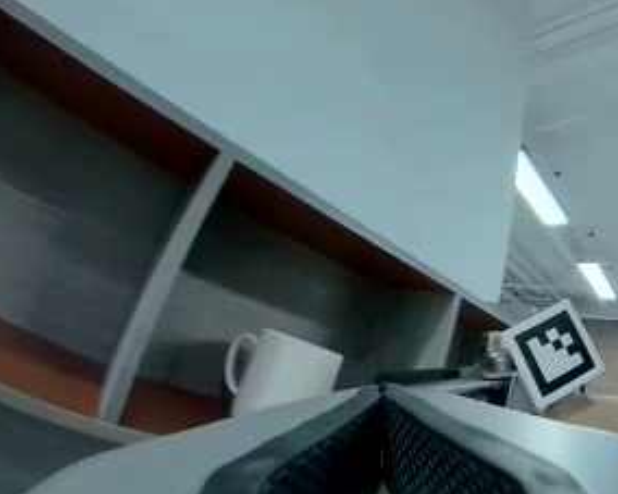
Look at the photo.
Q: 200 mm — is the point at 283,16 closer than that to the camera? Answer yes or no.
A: No.
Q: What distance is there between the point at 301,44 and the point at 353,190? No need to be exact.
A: 226 mm.
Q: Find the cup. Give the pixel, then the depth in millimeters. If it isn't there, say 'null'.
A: 281,371, 286 mm
